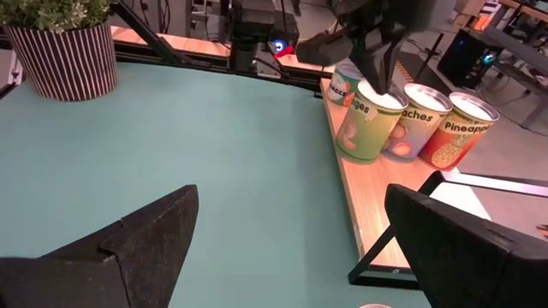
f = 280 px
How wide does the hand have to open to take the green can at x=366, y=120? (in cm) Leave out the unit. 6.6
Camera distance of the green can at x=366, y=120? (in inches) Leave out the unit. 14.5
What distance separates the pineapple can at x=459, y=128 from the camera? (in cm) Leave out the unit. 38.2
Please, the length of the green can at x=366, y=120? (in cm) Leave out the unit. 10.0
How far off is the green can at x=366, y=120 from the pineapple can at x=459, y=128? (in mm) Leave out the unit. 136
